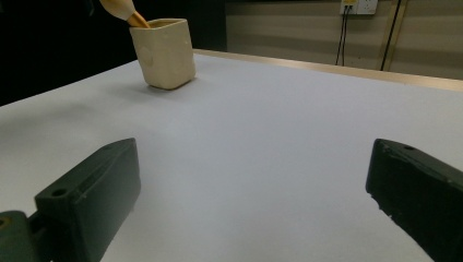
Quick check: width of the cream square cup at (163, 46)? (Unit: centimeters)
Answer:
9.8 centimeters
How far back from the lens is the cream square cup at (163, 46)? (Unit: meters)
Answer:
0.388 meters
